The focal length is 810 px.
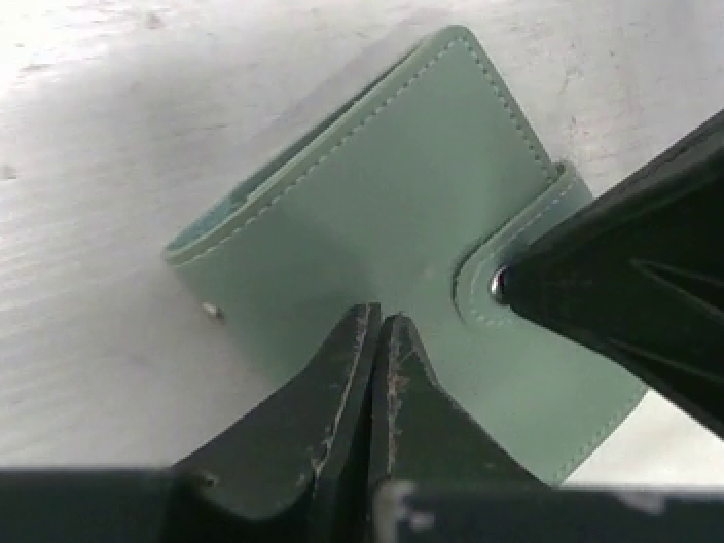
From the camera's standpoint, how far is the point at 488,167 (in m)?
0.176

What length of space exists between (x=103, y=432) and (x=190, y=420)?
0.018 m

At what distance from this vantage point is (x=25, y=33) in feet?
0.493

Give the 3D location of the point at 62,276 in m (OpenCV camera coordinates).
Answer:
(-0.059, 0.001, 0.162)

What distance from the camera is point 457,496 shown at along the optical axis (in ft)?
0.111

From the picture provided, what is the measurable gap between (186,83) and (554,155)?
0.088 metres

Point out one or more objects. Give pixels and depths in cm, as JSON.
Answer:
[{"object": "card holder", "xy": [369, 229], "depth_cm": 16.9}]

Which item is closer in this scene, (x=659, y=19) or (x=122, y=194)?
(x=122, y=194)

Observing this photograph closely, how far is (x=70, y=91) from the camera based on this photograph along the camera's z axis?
0.508ft

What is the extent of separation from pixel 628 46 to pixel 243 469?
0.517ft

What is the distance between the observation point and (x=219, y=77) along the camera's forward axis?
0.164 meters

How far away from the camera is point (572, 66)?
19.1 cm

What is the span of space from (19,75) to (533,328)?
0.392 ft

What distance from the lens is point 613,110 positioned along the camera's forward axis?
0.646 feet

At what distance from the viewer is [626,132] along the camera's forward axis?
0.200m

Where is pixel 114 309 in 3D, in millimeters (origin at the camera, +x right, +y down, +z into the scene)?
(-50, 8, 167)

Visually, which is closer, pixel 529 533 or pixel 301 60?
pixel 529 533

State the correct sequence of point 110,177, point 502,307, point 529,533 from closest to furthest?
point 529,533 → point 110,177 → point 502,307
